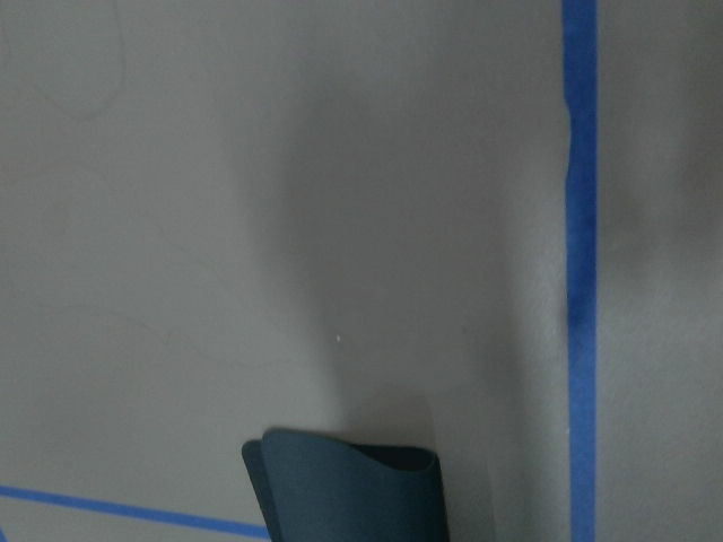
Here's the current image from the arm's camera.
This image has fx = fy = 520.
Out of pixel (193, 47) and pixel (465, 486), closest to the camera is pixel (193, 47).
Of pixel (266, 519) and pixel (147, 58), the one with the larger depth is pixel (266, 519).
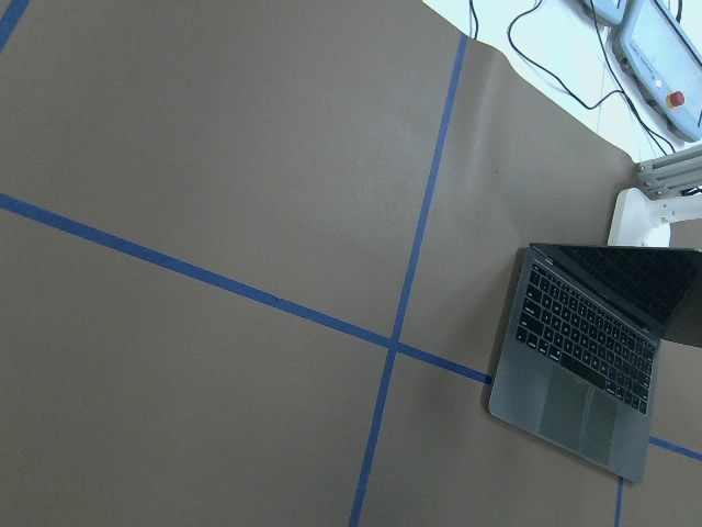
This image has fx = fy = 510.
Out of pixel (648, 77) and pixel (41, 244), closest to the camera is pixel (41, 244).
Of pixel (412, 227) and pixel (269, 227), the one with the larger depth is pixel (412, 227).
